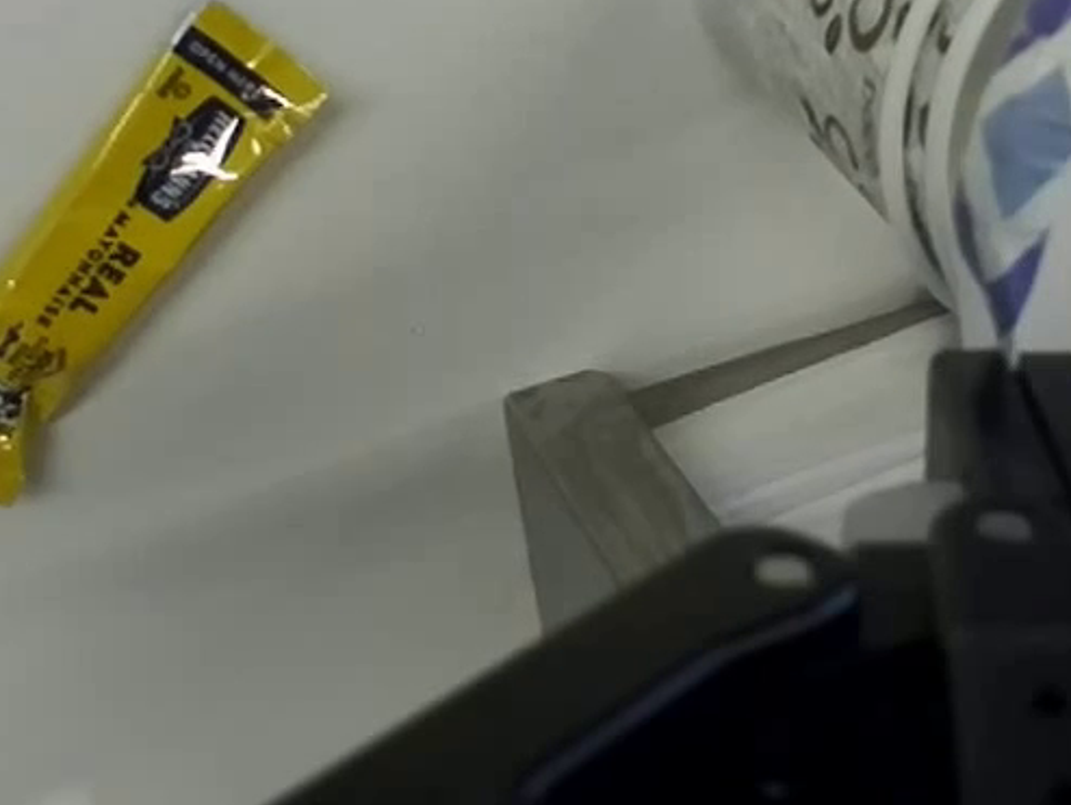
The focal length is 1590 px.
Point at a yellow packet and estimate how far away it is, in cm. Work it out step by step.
Location: (89, 261)
Endpoints: (36, 219), (148, 308)
Apparent span = √((148 - 36)² + (308 - 219)²) = 143 px
Real span ≈ 2.7 cm
Distance from the camera = focal length × real span / apparent span = 1590 × 2.7 / 143 = 30.0 cm
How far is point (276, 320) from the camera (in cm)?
33.2
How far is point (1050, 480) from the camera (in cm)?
13.9
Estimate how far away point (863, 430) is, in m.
0.374
